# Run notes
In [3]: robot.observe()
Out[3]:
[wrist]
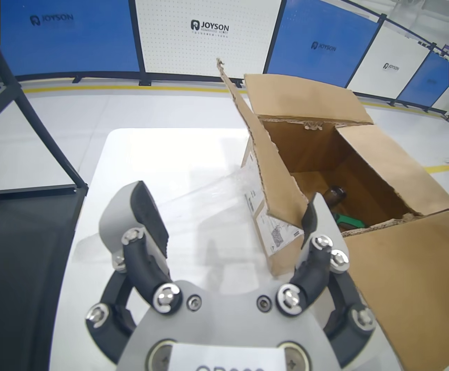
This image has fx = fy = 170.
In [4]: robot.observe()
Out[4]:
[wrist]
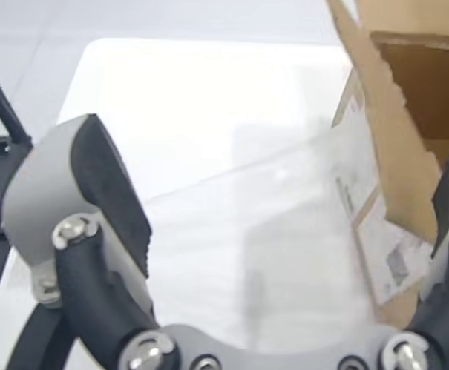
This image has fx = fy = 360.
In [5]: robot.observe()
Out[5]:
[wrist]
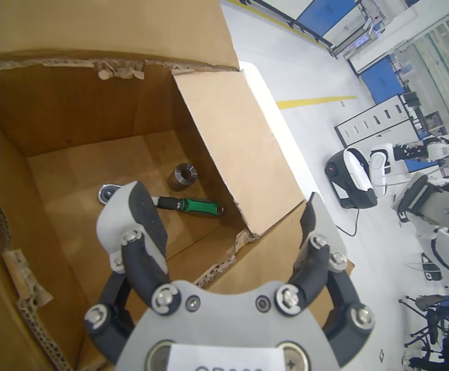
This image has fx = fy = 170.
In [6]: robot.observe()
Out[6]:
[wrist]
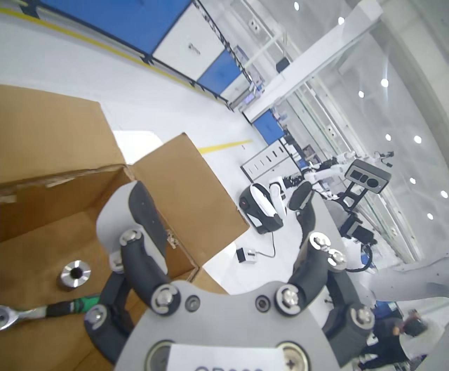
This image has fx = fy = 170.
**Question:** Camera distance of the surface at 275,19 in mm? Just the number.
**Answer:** 4702

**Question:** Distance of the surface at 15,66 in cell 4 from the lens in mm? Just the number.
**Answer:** 1388

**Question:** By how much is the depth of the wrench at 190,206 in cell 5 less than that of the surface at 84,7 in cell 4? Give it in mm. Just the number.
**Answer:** 1330

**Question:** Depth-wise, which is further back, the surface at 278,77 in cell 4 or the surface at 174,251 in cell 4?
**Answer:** surface at 278,77 in cell 4

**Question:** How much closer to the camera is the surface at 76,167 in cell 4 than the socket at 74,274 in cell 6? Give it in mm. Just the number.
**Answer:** 150

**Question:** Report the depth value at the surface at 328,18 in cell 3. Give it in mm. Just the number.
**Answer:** 1739

